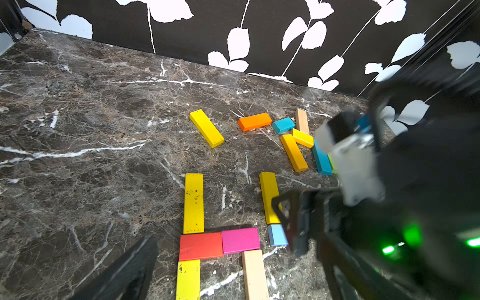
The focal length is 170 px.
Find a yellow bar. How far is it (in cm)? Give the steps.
Pixel: (199, 118)
Edge pixels: (194, 111), (219, 144)
Span in pixels = √((219 - 194)² + (144 - 111)²) = 41 px
True span ≈ 9.3 cm
Depth = focal length × true span / span in pixels = 170 × 9.3 / 41 = 38.6 cm
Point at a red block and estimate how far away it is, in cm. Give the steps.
Pixel: (200, 246)
Edge pixels: (179, 248), (222, 244)
Span in pixels = √((222 - 179)² + (248 - 244)²) = 43 px
True span ≈ 5.9 cm
Depth = focal length × true span / span in pixels = 170 × 5.9 / 43 = 23.3 cm
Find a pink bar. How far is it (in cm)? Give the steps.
Pixel: (239, 240)
Edge pixels: (222, 242), (259, 238)
Span in pixels = √((259 - 222)² + (242 - 238)²) = 37 px
True span ≈ 5.9 cm
Depth = focal length × true span / span in pixels = 170 × 5.9 / 37 = 27.1 cm
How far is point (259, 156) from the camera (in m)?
0.377
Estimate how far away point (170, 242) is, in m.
0.243
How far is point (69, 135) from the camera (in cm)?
28.1
